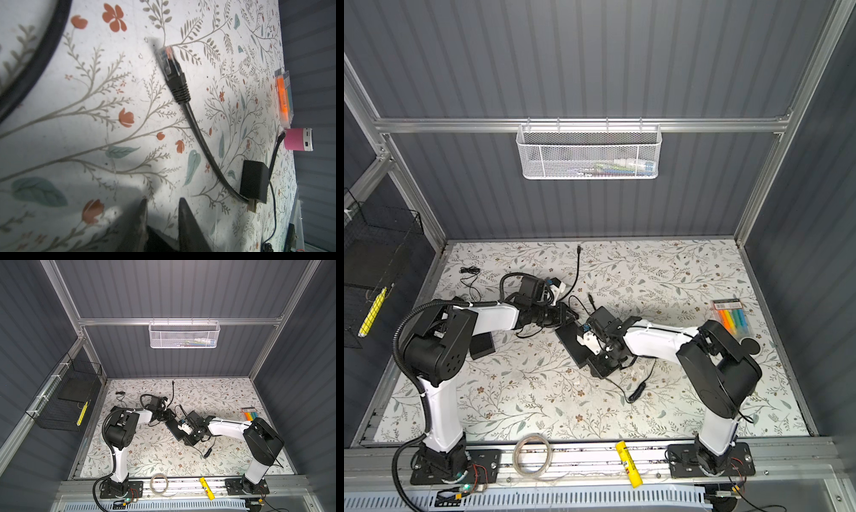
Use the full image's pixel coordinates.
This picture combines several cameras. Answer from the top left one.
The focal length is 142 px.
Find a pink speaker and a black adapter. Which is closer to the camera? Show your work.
Pink speaker: at (297, 140), depth ~ 40.0 cm
Black adapter: at (254, 182), depth ~ 19.8 cm
Depths: 19.8 < 40.0
Closer to the camera: black adapter
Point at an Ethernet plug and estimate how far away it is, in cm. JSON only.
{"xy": [171, 65], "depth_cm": 10.7}
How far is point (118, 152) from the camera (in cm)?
8.9
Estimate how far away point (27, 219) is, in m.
0.061
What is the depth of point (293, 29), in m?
0.469
